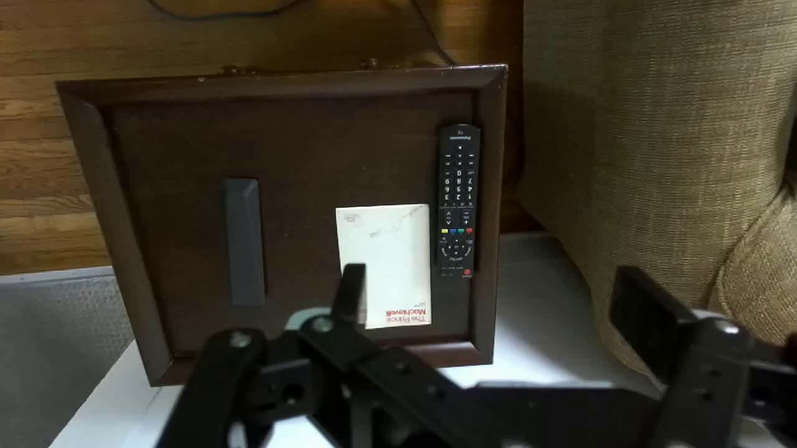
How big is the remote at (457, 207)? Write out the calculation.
Physical size ≈ 20.8 cm
Opposite edges: (456, 277), (459, 124)
Size in pixels = √((459 − 456)² + (277 − 124)²) = 153 px
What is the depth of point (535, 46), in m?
1.052
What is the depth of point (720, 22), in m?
0.514
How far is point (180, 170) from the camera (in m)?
0.574
